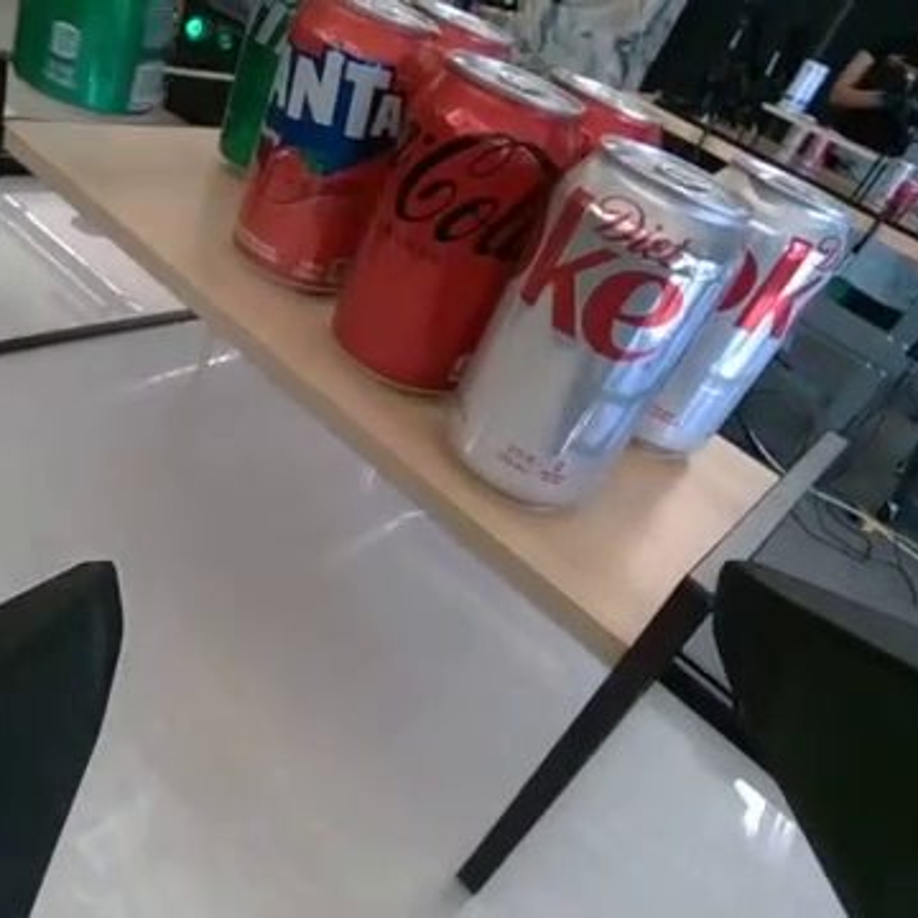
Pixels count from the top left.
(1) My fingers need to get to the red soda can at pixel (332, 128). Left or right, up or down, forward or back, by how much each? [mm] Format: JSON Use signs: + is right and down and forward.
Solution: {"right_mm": -20, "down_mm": -61, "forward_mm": 267}
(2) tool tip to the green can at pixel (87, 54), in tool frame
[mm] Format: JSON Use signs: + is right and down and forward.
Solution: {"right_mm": -128, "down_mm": -93, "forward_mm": 306}
